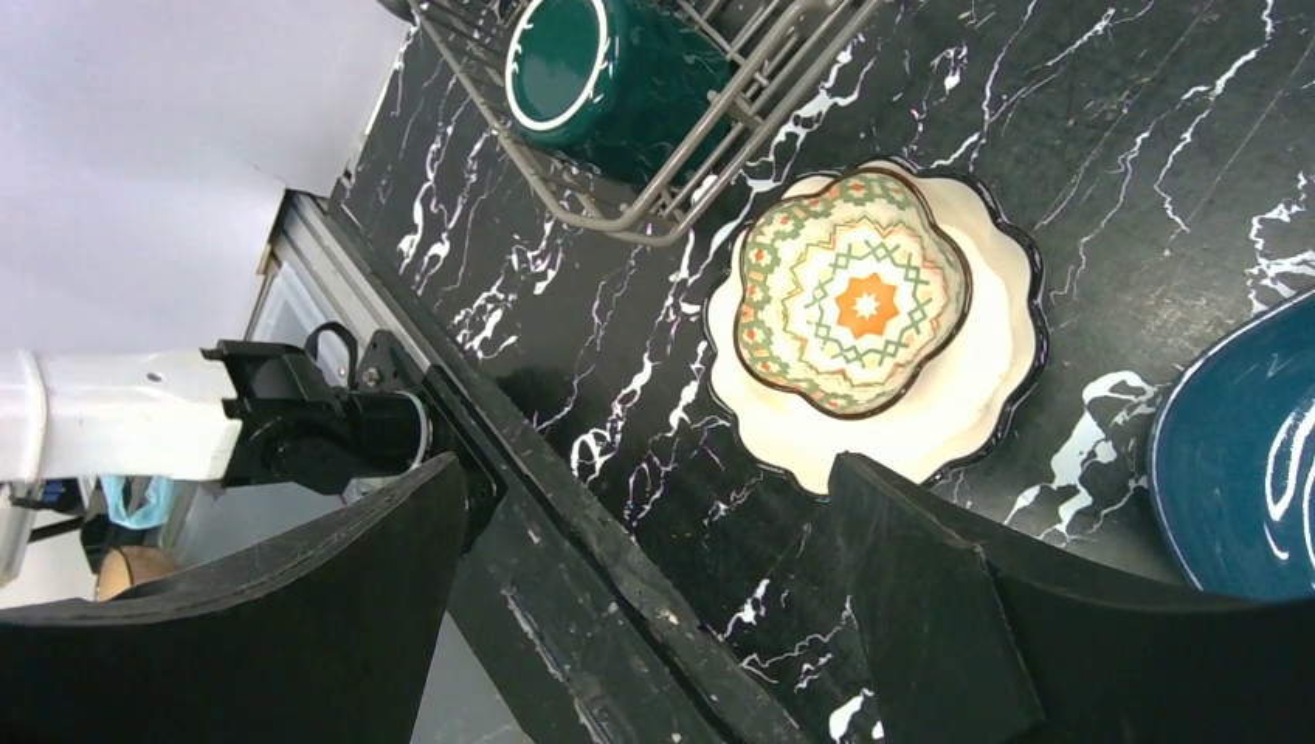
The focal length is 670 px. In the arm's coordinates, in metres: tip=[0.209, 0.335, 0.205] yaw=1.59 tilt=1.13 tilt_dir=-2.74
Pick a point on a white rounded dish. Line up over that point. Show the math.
White rounded dish: pixel (943, 425)
Going straight down, the gripper lands at: (897, 457)
Gap right in the picture ≈ 0.032 m
Gap up in the picture ≈ 0.012 m
Picture right, in the arm's axes = (cos(yaw), sin(yaw)) = (cos(1.59), sin(1.59)) = (-0.019, 1.000)
Picture up, in the arm's axes = (-sin(yaw), cos(yaw)) = (-1.000, -0.019)
Move = gap right × picture right + gap up × picture up = 0.032 × (-0.019, 1.000) + 0.012 × (-1.000, -0.019) = (-0.013, 0.032) m
New position = tip + move = (0.209, 0.335) + (-0.013, 0.032) = (0.196, 0.367) m
Length of the move = √((-0.013)² + 0.032²) = 0.035 m
Lined up to begin with (within 0.02 m)? 0.035 ≥ 0.02, so no
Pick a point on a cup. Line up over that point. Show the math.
Cup: pixel (614, 70)
Going straight down, the gripper lands at: (897, 457)
Gap right in the picture ≈ -0.083 m
Gap up in the picture ≈ 0.169 m
Picture right, in the arm's axes = (cos(yaw), sin(yaw)) = (cos(1.59), sin(1.59)) = (-0.019, 1.000)
Picture up, in the arm's axes = (-sin(yaw), cos(yaw)) = (-1.000, -0.019)
Move = gap right × picture right + gap up × picture up = -0.083 × (-0.019, 1.000) + 0.169 × (-1.000, -0.019) = (-0.167, -0.086) m
New position = tip + move = (0.209, 0.335) + (-0.167, -0.086) = (0.042, 0.249) m
Length of the move = √((-0.167)² + (-0.086)²) = 0.188 m
Lined up to begin with (within 0.02 m)? 0.188 ≥ 0.02, so no
